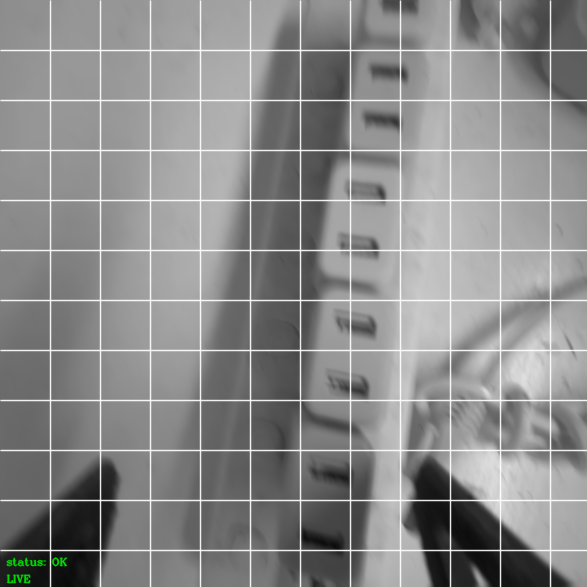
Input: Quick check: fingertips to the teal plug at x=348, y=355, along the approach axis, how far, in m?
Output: 0.023 metres.
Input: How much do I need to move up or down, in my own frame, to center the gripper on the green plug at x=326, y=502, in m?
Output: Down 0.010 metres.
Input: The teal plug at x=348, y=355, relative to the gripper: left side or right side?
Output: Right.
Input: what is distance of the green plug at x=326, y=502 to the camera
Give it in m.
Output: 0.098 metres.
